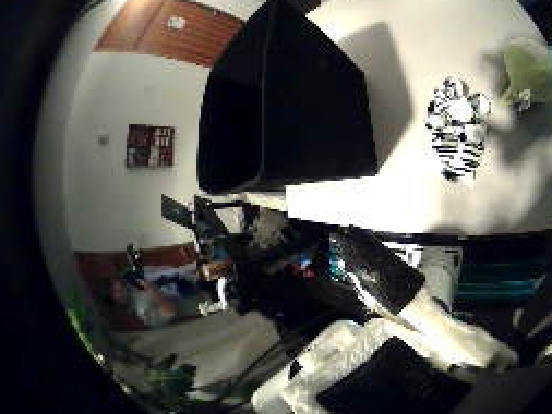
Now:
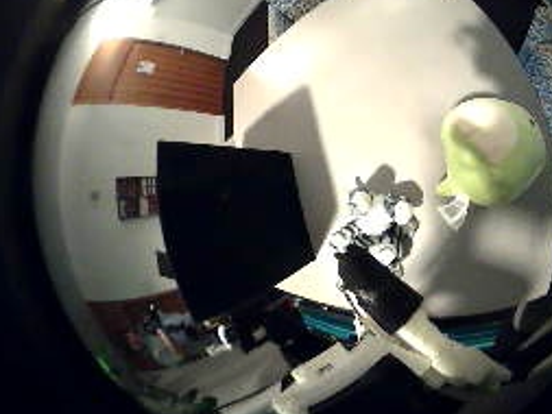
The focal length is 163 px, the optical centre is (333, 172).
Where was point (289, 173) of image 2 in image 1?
[361, 85]
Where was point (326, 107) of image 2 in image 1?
[404, 37]
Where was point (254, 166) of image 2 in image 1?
[341, 59]
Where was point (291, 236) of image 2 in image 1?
[363, 136]
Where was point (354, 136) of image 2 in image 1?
[432, 58]
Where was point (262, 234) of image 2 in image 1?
[345, 116]
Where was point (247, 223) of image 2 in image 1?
[336, 97]
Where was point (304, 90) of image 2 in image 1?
[381, 24]
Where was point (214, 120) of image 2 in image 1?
hidden
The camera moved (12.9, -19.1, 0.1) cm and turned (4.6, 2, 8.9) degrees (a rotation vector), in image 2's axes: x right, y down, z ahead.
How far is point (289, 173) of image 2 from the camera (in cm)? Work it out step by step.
Match in image 1: (361, 85)
Lens distortion: too large to triangulate
Depth by eye ≈ 37.7 cm
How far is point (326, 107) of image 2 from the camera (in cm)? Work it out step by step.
Match in image 1: (404, 37)
Lens distortion: too large to triangulate
Depth by eye ≈ 33.9 cm
